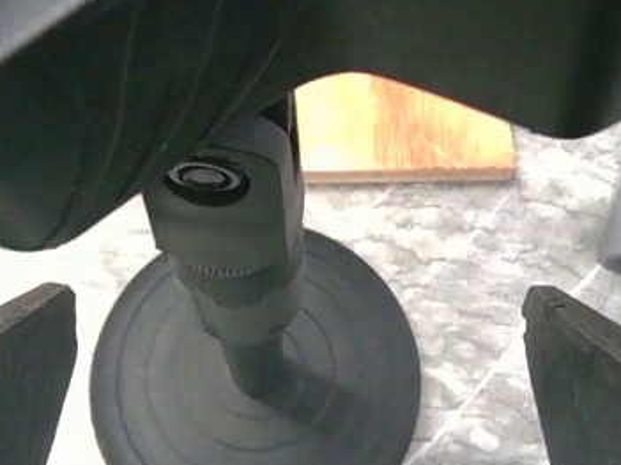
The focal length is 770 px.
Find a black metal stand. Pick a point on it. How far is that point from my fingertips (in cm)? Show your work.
Where the fingertips would meet: at (295, 301), depth ≈ 14.9 cm
Black metal stand: at (257, 363), depth ≈ 21.2 cm
Ahead = object depth − fingertip depth = 21.2 − 14.9 = 6.3 cm
Right of the fingertips ≈ -1.3 cm
Down from the fingertips ≈ 2.5 cm
Total distance = √(ahead² + right² + down²) = √(6.3² + (-1.3)² + 2.5²) = 6.9 cm
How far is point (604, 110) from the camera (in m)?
0.070
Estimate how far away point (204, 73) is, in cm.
6.5
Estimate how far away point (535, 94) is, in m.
0.070
